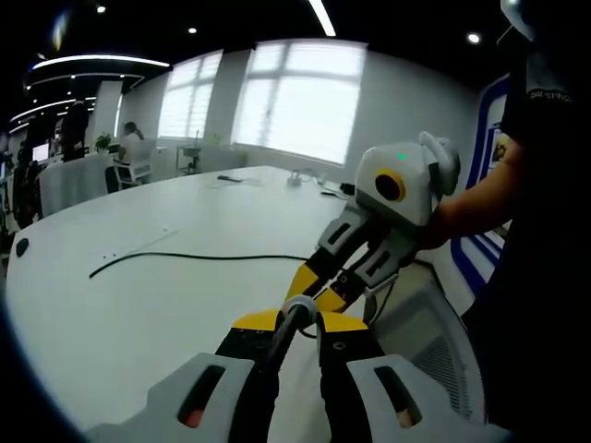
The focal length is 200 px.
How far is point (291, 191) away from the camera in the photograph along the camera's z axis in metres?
1.249

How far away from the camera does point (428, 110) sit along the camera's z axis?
165.7cm

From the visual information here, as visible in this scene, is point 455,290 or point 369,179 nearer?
point 369,179

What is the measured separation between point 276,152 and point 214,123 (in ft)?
4.489

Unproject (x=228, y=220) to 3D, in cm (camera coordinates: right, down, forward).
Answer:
(-25.8, -1.6, 68.7)

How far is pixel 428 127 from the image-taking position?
5.699ft

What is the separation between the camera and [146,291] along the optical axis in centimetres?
29.6

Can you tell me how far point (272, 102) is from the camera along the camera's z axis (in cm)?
243.1

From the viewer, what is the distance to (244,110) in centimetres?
262.4

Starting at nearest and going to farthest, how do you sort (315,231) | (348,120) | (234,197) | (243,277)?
(243,277) → (315,231) → (234,197) → (348,120)

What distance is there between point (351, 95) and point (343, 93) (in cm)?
10.0

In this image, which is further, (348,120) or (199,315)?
(348,120)

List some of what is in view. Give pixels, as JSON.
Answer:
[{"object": "black cable", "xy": [201, 257]}]

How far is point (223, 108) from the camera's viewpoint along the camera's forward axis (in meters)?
2.693

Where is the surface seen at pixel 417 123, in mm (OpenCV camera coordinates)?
(1408, -1200, 1776)

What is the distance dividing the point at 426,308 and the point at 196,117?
405.3 centimetres

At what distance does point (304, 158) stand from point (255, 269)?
2.264 m

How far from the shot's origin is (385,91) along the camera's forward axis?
1.816m
